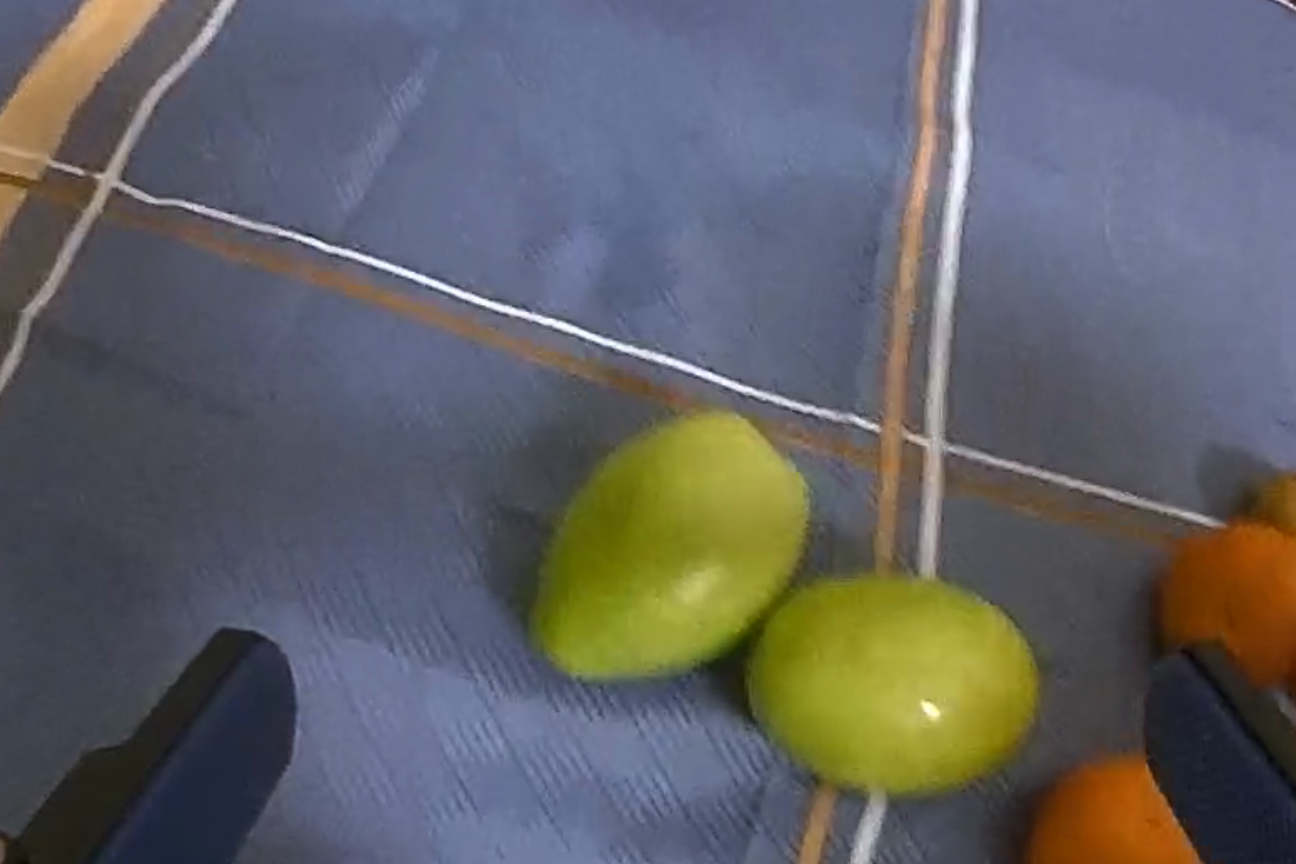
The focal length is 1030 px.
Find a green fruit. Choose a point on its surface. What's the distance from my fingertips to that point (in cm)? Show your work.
Where the fingertips would meet: pixel (707, 604), depth: about 13.1 cm
Green fruit: pixel (678, 546), depth: about 16.6 cm
Ahead = object depth - fingertip depth = 16.6 - 13.1 = 3.5 cm
Right of the fingertips: about -0.5 cm
Down from the fingertips: about -0.1 cm
Straight-line distance = sqrt(ahead^2 + right^2 + down^2) = sqrt(3.5^2 + (-0.5)^2 + (-0.1)^2) = 3.5 cm
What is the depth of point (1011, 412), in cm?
22.6
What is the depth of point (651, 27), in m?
0.265
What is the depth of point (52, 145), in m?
0.216
